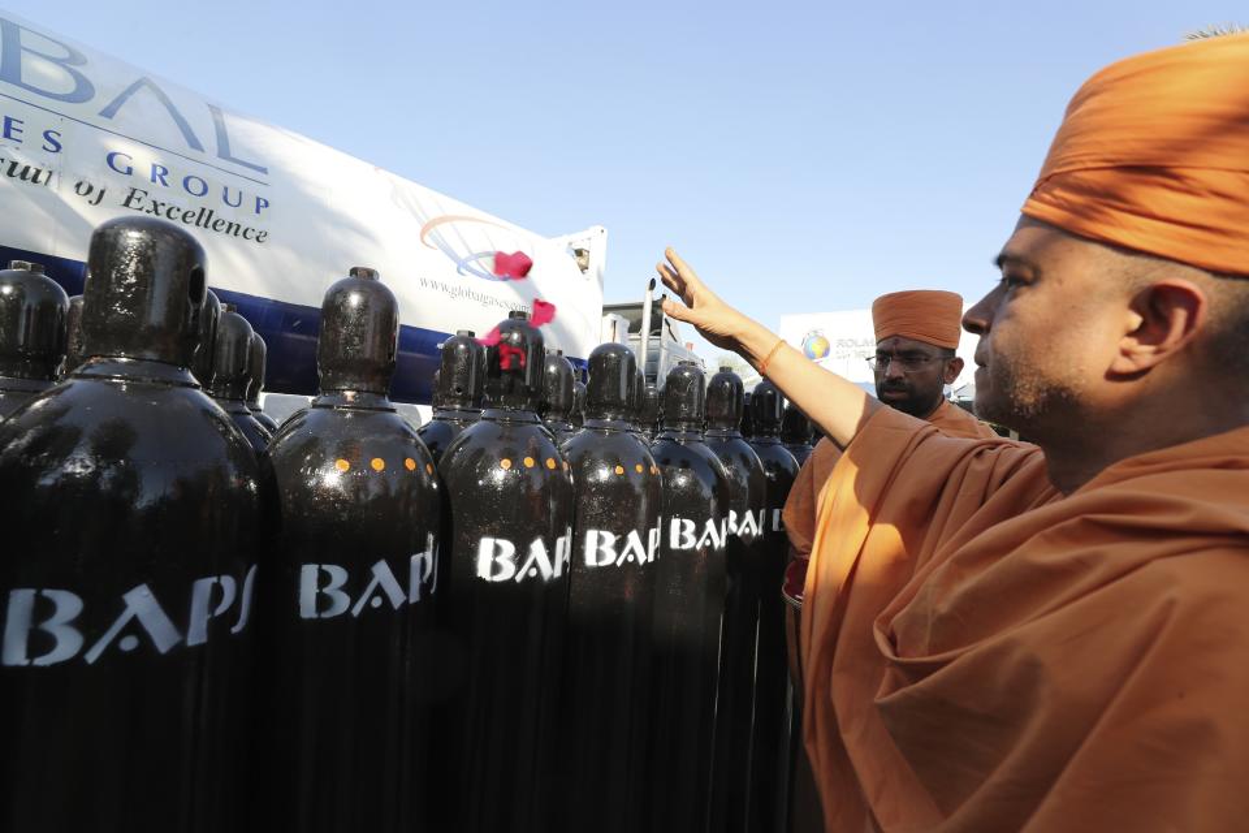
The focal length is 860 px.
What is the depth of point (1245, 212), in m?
0.778
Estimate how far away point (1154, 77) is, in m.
0.847
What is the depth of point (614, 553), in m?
1.402
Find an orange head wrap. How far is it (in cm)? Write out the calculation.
Position in the image: (919, 316)
Edges: (872, 313), (962, 319)
Size in pixels = sqrt((962 - 872)**2 + (319 - 313)**2) = 90 px
Physical size ~ 21.4 cm
Distance = focal length * physical size / size in pixels = 860 * 21.4 / 90 = 204.5 cm
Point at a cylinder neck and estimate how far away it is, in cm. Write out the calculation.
Position in the image: (143, 290)
Edges: (141, 358), (146, 218)
Size in pixels = sqrt((146 - 141)**2 + (358 - 218)**2) = 140 px
Physical size ~ 13.5 cm
Distance = focal length * physical size / size in pixels = 860 * 13.5 / 140 = 82.9 cm
